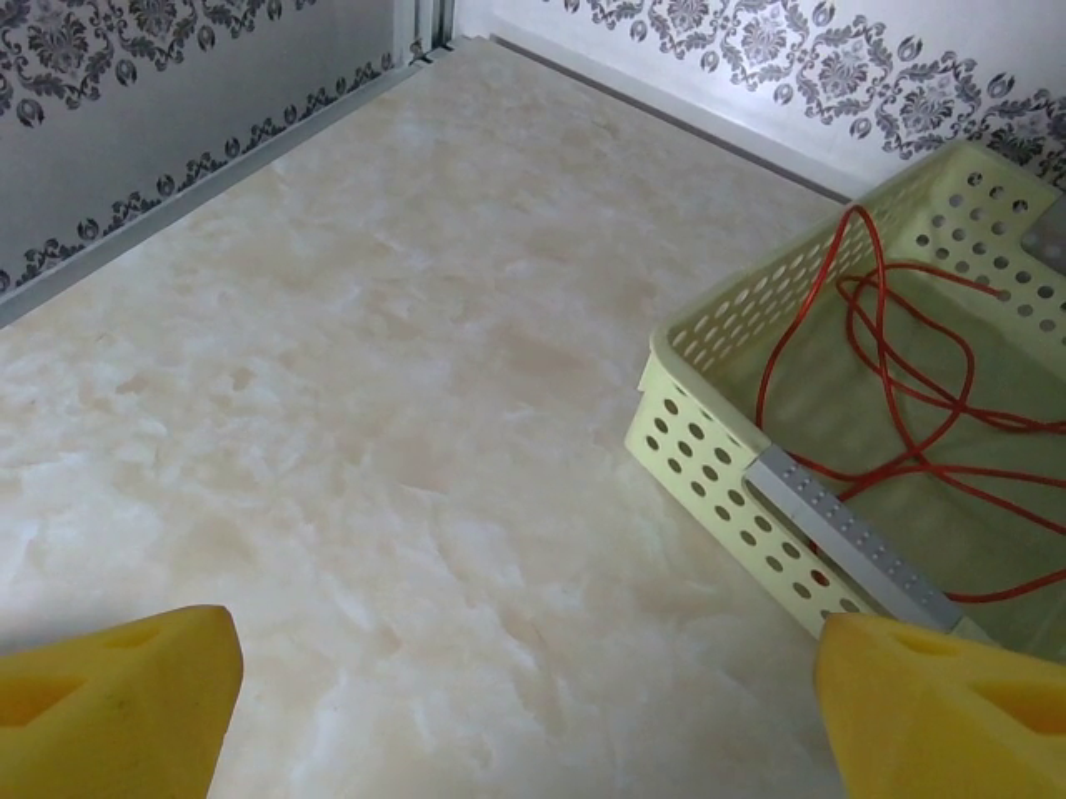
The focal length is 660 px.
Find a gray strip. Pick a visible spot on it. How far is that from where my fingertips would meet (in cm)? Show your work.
Where the fingertips would meet: pixel (527, 644), depth: about 9.4 cm
Gray strip: pixel (787, 483), depth: about 22.8 cm
Forward = object depth - fingertip depth = 22.8 - 9.4 = 13.4 cm
Right of the fingertips: about 9.2 cm
Down from the fingertips: about -0.7 cm
Straight-line distance = sqrt(forward^2 + right^2 + down^2) = sqrt(13.4^2 + 9.2^2 + (-0.7)^2) = 16.3 cm
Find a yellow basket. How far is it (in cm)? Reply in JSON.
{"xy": [911, 540], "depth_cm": 31.5}
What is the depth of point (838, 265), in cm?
38.2
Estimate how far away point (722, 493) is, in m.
0.278
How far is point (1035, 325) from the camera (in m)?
0.397
